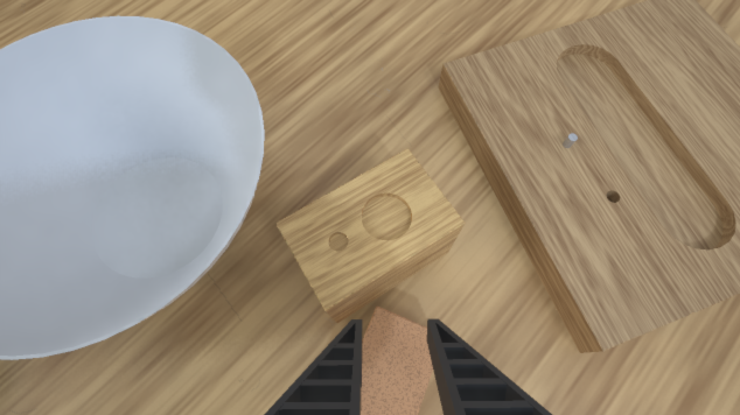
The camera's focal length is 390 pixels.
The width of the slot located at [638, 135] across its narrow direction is 4 centimeters.
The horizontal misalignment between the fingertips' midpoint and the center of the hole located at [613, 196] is 15 centimeters.
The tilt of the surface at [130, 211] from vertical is 90 deg.
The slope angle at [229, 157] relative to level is 54 deg.
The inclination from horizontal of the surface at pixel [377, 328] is 0 deg.
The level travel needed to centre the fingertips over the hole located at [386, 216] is 5 centimeters.
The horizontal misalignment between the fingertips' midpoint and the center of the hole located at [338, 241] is 5 centimeters.
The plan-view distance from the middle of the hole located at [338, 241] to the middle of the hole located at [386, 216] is 3 centimeters.
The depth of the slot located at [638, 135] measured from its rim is 1 centimeter.
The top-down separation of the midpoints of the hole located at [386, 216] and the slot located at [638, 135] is 16 centimeters.
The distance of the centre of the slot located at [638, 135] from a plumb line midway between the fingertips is 19 centimeters.
